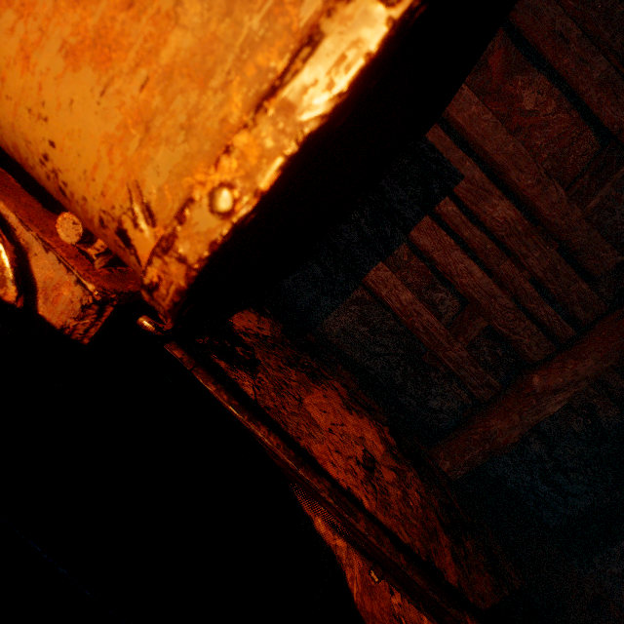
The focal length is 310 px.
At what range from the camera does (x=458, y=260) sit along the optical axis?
262cm

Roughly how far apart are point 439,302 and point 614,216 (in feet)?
5.38

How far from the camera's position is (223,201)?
0.30 meters

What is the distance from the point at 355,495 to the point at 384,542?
0.78ft

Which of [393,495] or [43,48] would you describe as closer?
[43,48]

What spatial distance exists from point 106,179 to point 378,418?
2.48 metres

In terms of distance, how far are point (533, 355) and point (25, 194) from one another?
3304 millimetres

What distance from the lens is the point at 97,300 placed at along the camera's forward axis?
67 cm

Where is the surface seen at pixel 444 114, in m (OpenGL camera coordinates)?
(1.03, 1.54, -2.43)

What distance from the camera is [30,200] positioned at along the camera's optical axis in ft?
2.29

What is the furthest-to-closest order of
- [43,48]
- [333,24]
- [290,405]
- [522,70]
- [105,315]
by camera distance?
[522,70] → [290,405] → [105,315] → [43,48] → [333,24]

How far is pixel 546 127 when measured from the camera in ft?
8.46

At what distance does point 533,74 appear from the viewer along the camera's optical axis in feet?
8.34

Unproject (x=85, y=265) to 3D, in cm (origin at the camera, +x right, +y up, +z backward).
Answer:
(-49, 10, -67)

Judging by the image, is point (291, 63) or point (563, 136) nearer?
point (291, 63)

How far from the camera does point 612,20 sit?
2.13 metres

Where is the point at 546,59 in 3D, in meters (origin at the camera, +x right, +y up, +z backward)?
(1.70, 1.82, -2.26)

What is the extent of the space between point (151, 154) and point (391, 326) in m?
3.55

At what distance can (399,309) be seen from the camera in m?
2.77

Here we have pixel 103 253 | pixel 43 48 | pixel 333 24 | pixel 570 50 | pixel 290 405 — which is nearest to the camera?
pixel 333 24

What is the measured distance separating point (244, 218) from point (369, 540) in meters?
1.57

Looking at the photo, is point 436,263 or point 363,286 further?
point 363,286

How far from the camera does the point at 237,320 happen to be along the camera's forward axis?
224 cm
